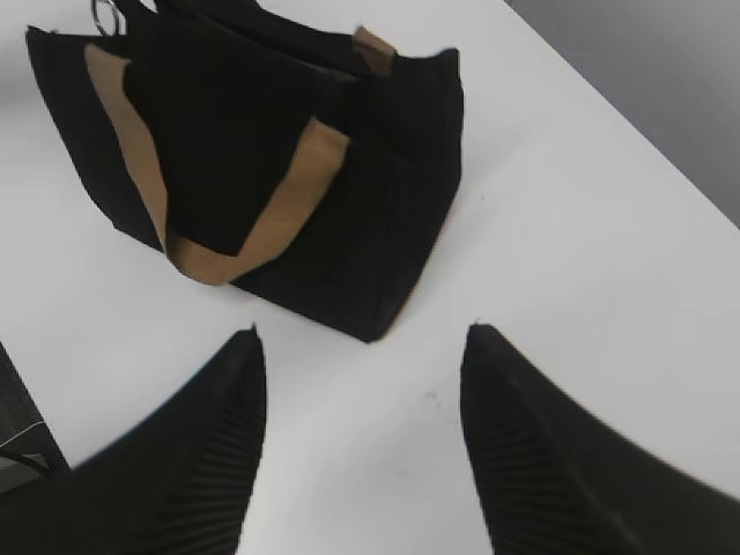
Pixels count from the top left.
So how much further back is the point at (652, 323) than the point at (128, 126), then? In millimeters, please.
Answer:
99 mm
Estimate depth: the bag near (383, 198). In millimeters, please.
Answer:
344 mm
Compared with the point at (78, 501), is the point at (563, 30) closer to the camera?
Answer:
nope
